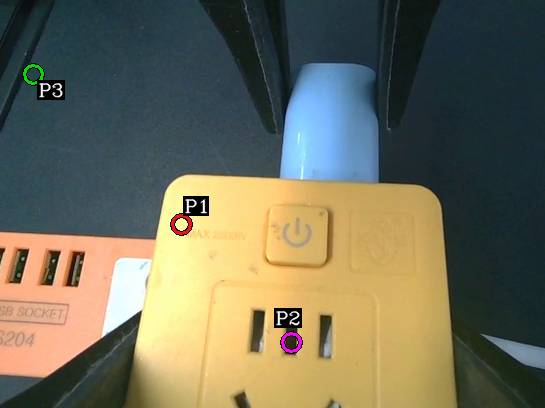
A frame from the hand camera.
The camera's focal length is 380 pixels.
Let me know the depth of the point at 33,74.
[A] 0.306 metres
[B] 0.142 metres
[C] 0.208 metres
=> [C] 0.208 metres
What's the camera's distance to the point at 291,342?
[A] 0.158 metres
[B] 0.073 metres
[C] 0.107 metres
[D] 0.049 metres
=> [B] 0.073 metres
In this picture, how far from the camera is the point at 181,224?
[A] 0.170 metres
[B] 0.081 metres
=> [B] 0.081 metres
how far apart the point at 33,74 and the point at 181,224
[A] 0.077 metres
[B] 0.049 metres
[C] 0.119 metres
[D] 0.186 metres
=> [D] 0.186 metres
